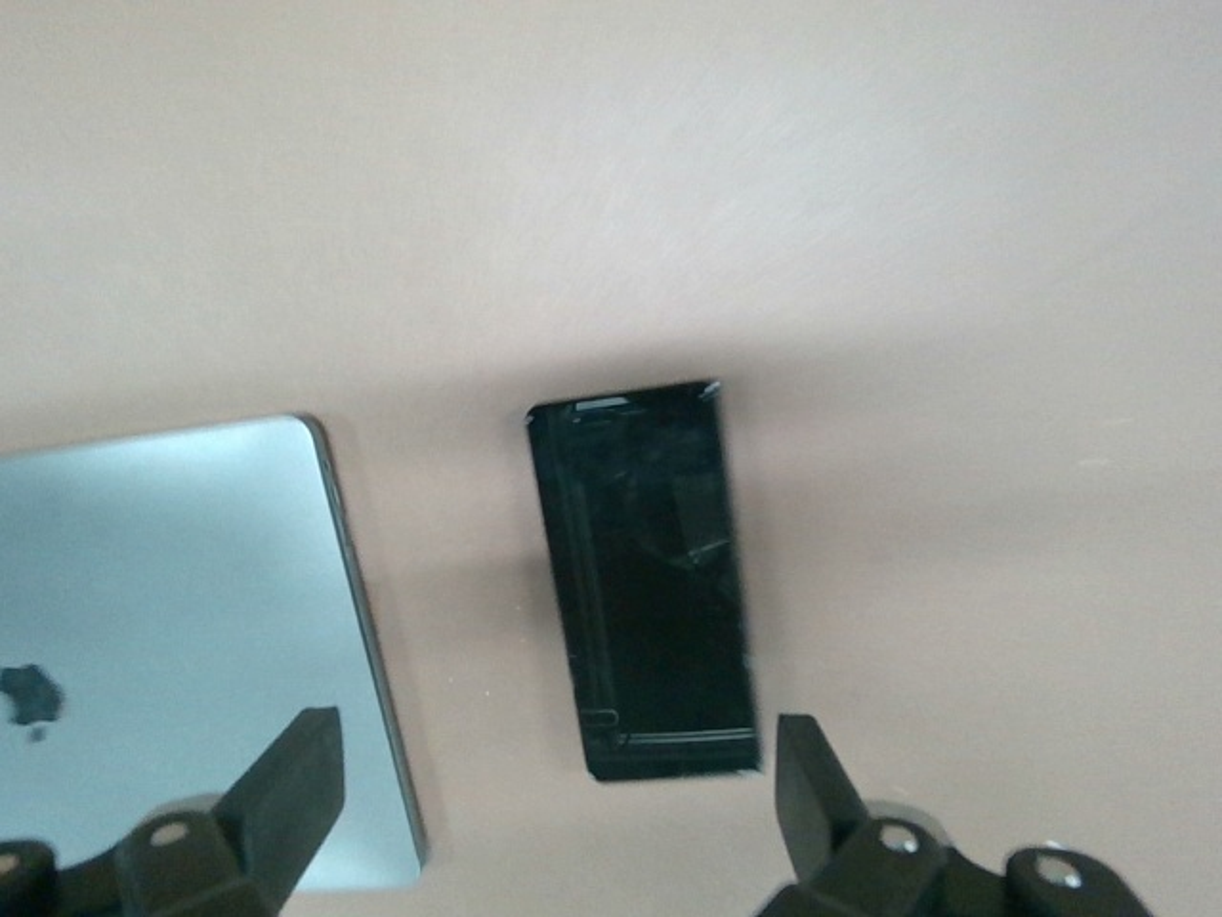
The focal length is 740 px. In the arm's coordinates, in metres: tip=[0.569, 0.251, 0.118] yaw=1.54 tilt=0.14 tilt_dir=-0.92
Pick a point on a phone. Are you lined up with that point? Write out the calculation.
Phone: pixel (648, 575)
Going straight down, the gripper lands at: (617, 556)
Offset right in the image ≈ 0.012 m
Offset up in the image ≈ -0.008 m
Image right, in the arm's axes = (cos(yaw), sin(yaw)) = (cos(1.54), sin(1.54)) = (0.031, 1.000)
Image up, in the arm's axes = (-sin(yaw), cos(yaw)) = (-1.000, 0.031)
Move = offset right * image right + offset up * image up = 0.012 * (0.031, 1.000) + (-0.008) * (-1.000, 0.031) = (0.008, 0.012) m
Goal = tip + move = (0.569, 0.251) + (0.008, 0.012) = (0.577, 0.263) m
Length of the move = sqrt(0.008^2 + 0.012^2) = 0.014 m
Lined up (within 0.02 m)? 0.014 < 0.02, so yes
